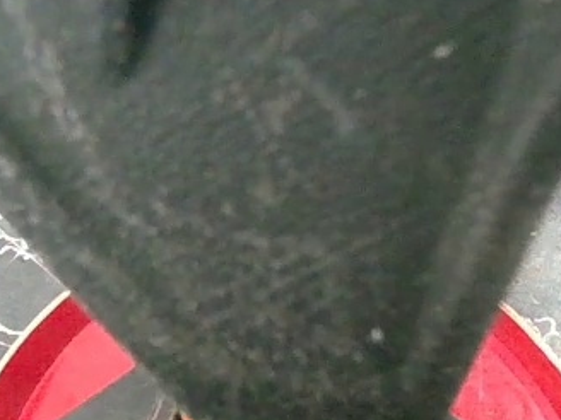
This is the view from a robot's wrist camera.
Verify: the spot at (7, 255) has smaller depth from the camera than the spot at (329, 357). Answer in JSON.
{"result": false}
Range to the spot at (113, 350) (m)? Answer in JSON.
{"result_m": 0.36}
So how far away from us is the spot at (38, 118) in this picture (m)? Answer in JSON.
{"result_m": 0.04}
